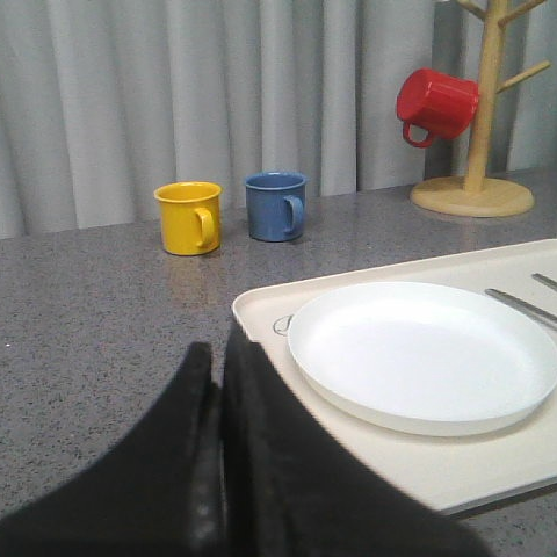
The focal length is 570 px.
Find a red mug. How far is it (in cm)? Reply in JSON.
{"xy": [438, 101], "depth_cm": 67.5}
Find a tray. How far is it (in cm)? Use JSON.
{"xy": [455, 475], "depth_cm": 31.5}
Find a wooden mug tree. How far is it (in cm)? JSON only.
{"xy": [471, 194], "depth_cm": 76.0}
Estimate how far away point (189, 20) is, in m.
0.696
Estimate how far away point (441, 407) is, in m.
0.365
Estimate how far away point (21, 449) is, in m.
0.357
